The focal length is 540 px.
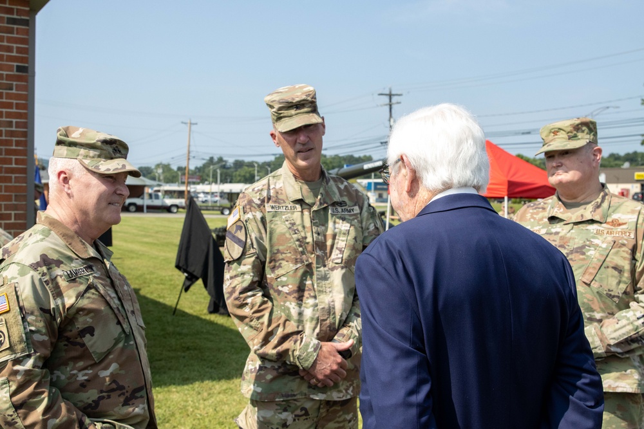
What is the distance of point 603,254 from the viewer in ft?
10.4

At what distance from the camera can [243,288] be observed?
112 inches

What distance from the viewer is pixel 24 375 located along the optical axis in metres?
1.88

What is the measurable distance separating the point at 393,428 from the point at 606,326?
1.95 m

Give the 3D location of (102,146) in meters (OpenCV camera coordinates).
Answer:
(-0.93, -0.29, 2.30)

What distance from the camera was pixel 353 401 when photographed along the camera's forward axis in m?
3.00

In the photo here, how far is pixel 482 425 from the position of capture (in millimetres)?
1587

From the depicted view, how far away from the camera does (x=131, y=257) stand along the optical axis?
52.2ft

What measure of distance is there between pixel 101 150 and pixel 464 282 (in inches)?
62.8

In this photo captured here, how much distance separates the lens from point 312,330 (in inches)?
113

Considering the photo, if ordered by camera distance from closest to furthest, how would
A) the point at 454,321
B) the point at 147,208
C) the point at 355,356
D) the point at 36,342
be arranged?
the point at 454,321, the point at 36,342, the point at 355,356, the point at 147,208

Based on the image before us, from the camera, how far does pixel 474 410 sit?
158 cm

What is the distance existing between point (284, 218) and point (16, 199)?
10.1ft

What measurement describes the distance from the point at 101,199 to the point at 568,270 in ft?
5.96

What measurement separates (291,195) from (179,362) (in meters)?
4.35

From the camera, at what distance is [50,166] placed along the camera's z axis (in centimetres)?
229

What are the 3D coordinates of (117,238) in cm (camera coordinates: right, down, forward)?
(-797, 95, 2122)

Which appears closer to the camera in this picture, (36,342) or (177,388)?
(36,342)

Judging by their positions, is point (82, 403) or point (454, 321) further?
point (82, 403)

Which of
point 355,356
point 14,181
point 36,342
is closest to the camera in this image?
point 36,342

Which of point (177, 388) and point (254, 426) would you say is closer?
point (254, 426)

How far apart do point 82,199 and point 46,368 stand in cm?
68

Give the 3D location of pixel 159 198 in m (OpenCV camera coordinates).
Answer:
(-16.03, -1.59, 53.66)
